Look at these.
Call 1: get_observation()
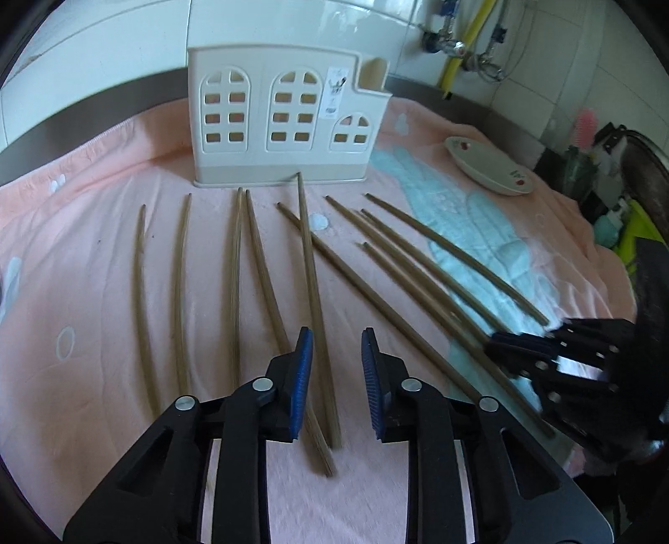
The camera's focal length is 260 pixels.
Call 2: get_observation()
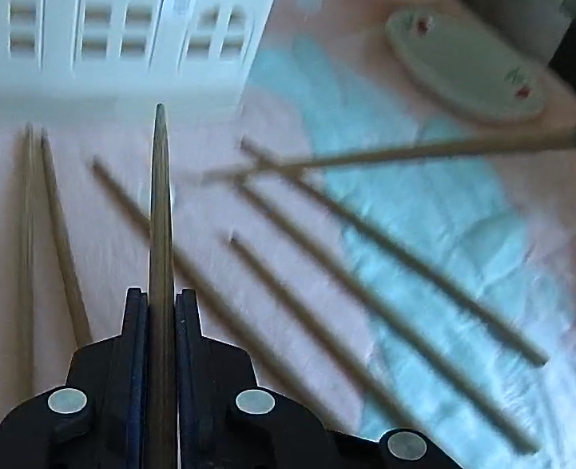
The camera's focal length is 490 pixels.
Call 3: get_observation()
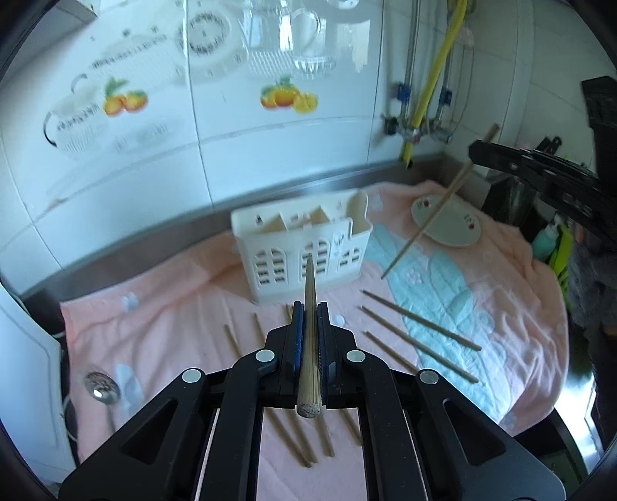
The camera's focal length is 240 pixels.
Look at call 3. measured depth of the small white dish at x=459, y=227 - 0.504 m.
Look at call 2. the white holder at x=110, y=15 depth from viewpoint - 0.218 m.
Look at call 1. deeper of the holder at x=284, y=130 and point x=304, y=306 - The holder at x=284, y=130.
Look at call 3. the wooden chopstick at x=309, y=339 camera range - 0.092 m.
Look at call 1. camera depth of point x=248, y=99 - 0.168 m.
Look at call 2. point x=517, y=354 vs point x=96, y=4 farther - Point x=517, y=354.
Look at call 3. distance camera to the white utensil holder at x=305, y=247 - 0.298 m.
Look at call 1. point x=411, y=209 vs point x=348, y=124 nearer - Point x=348, y=124.
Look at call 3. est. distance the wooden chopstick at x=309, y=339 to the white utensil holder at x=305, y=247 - 0.211 m.
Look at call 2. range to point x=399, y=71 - 0.449 m.
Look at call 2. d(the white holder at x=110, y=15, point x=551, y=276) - 0.342 m.
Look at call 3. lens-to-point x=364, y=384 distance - 0.064 m.
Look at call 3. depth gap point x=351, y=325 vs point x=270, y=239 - 0.075 m.
